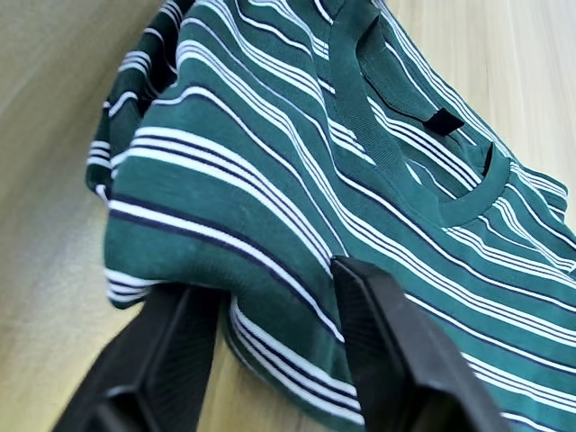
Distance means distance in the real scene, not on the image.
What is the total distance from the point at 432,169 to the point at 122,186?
165mm

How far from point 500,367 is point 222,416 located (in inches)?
5.89

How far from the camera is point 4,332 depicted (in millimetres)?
84

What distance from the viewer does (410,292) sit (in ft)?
0.454

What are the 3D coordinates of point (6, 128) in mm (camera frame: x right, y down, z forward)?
(-101, -38, 96)

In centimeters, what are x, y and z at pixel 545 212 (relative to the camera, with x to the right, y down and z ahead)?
(19.1, -1.6, 20.1)

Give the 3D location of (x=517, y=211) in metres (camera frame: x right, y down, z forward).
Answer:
(0.158, -0.016, 0.189)

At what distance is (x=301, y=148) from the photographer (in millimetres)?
121

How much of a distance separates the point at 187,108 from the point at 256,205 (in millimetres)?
34

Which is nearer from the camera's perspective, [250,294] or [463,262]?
[250,294]

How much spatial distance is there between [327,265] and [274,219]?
0.030 metres

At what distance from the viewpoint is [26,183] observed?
0.312 feet

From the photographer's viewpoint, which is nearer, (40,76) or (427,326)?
(427,326)

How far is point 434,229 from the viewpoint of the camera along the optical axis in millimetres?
154

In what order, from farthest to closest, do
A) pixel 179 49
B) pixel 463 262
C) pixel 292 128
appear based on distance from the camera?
pixel 463 262 > pixel 292 128 > pixel 179 49

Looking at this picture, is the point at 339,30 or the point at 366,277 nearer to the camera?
the point at 366,277

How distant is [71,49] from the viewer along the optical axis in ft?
0.361

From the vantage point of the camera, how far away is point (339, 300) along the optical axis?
0.085m

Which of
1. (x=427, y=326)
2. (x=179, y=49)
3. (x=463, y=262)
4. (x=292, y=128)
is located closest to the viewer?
(x=427, y=326)

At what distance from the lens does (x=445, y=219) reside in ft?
0.526

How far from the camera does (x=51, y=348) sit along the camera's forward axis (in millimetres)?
88

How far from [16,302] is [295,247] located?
0.092 m

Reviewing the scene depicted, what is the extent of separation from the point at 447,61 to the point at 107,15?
0.223 meters
